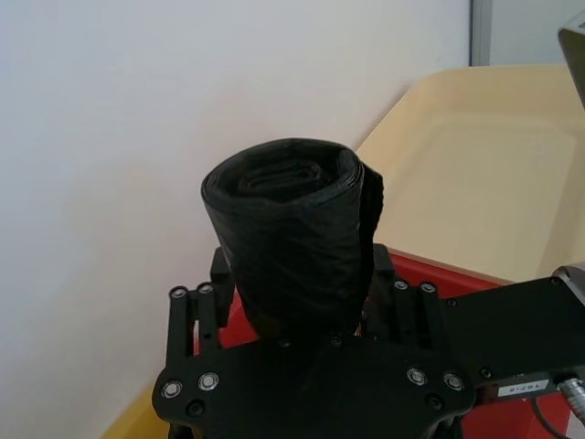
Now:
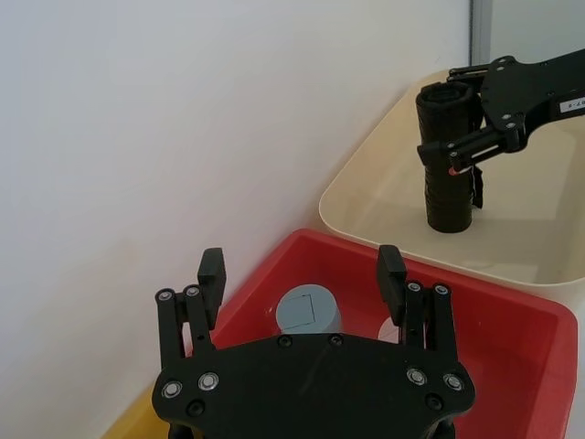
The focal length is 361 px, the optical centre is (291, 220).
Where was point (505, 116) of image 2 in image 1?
moved
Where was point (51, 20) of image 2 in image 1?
[52, 14]
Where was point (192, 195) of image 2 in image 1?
[193, 191]
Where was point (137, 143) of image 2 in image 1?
[138, 138]
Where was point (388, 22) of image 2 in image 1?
[389, 20]
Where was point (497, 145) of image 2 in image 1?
moved
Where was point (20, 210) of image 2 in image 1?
[21, 205]
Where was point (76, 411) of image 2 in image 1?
[77, 407]
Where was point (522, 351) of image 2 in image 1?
hidden
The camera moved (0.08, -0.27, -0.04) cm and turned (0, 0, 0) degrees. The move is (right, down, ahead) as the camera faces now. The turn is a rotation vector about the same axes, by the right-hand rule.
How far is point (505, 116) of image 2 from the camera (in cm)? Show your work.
In image 1: it moved, so can't triangulate
Depth ~ 24.5 cm
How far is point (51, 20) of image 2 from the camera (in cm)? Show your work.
In image 1: (52, 14)
Lens distortion: small
With the camera's turn undone = (52, 14) rotated by (0, 0, 0) degrees = (52, 14)
Parallax in y = 14 - 20 = -6 px, too small to triangulate
Depth ~ 18.6 cm
